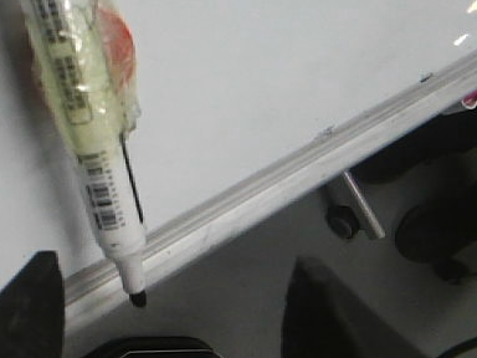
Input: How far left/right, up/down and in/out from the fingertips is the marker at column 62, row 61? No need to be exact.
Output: Left 28mm, up 33mm and forward 50mm.
